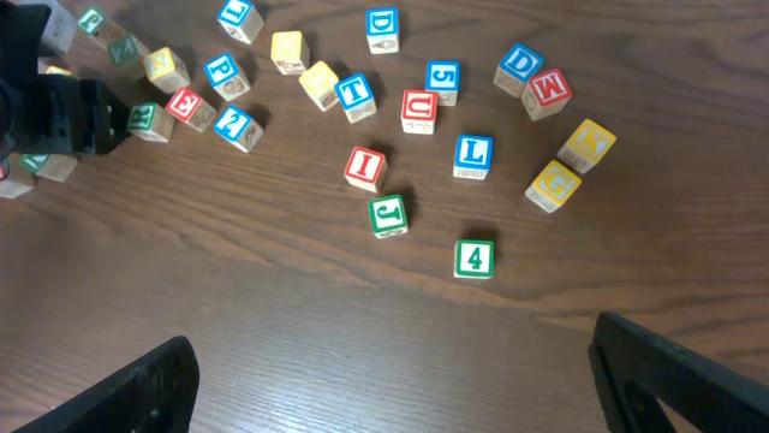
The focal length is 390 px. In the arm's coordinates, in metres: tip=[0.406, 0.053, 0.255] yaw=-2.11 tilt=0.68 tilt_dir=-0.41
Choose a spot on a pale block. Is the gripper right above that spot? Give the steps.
Pale block: pixel (150, 122)
Spot straight below the gripper: (413, 326)
Offset right in the image ~ -0.257 m
Offset up in the image ~ 0.194 m
Image right, in the arm's axes = (cos(yaw), sin(yaw)) = (cos(-2.11), sin(-2.11)) = (-0.513, -0.858)
Image up, in the arm's axes = (-sin(yaw), cos(yaw)) = (0.858, -0.513)
Move = offset right * image right + offset up * image up = -0.257 * (-0.513, -0.858) + 0.194 * (0.858, -0.513) = (0.298, 0.121) m
Goal = tip + move = (0.406, 0.053) + (0.298, 0.121) = (0.704, 0.174) m
Length of the move = sqrt(0.298**2 + 0.121**2) = 0.322 m
Lined up (within 0.02 m)? 0.322 >= 0.02, so no
